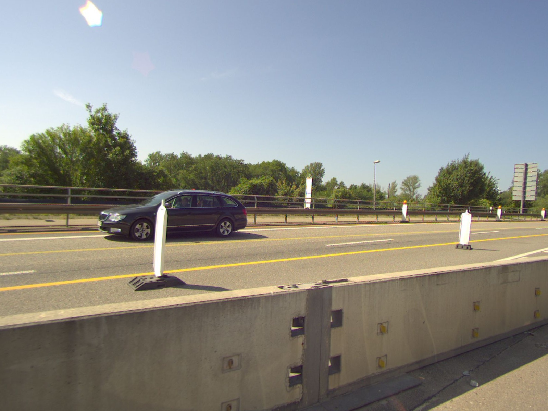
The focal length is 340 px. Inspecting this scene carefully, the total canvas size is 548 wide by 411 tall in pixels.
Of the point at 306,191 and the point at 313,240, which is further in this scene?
the point at 306,191

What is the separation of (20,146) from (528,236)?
956 inches

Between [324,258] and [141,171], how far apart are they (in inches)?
529

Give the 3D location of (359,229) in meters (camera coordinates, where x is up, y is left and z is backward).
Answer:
(-1.09, -3.91, -15.77)

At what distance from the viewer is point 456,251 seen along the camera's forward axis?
1079 cm

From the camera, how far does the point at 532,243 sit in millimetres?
14560

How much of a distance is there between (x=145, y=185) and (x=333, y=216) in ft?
35.4

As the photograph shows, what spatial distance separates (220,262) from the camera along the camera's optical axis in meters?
7.15

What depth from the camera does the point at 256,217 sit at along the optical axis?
11.9 meters

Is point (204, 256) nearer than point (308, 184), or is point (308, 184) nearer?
point (204, 256)

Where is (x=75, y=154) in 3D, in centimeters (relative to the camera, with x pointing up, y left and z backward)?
(242, 986, -1626)

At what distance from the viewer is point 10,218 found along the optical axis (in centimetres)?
1172

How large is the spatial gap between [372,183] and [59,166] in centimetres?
2343

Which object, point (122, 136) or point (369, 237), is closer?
point (369, 237)

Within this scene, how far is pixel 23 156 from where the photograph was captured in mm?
14456

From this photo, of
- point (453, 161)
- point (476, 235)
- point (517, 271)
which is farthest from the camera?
point (453, 161)

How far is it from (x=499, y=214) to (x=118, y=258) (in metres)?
40.0

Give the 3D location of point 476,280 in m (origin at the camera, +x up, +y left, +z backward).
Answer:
(-0.79, -2.21, -3.81)

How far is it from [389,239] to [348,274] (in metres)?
6.42

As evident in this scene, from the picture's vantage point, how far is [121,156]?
16372mm

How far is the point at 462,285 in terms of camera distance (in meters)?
3.62

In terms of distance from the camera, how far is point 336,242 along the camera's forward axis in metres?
11.3

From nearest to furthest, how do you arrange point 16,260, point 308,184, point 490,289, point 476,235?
point 490,289 < point 16,260 < point 476,235 < point 308,184
